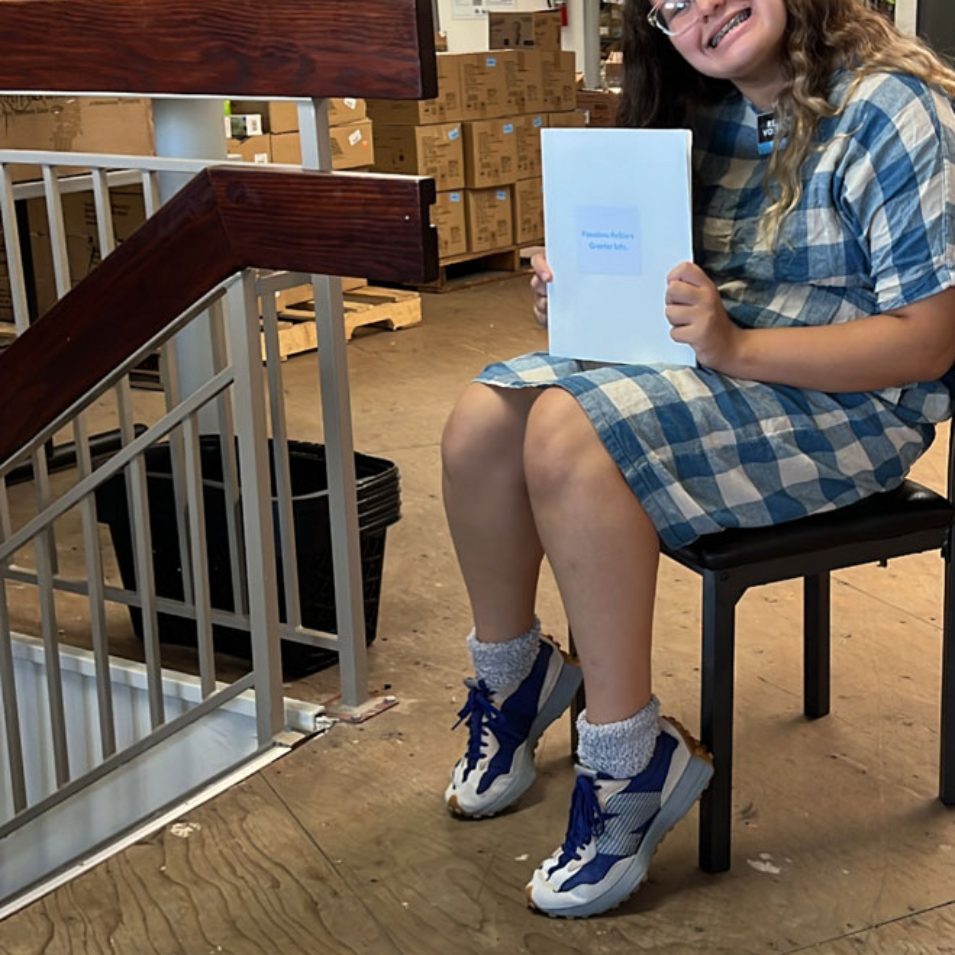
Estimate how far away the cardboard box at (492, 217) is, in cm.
751.2
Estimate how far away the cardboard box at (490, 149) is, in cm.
743.0
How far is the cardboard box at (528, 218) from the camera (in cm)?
785.9
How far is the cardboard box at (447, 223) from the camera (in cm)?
728.1
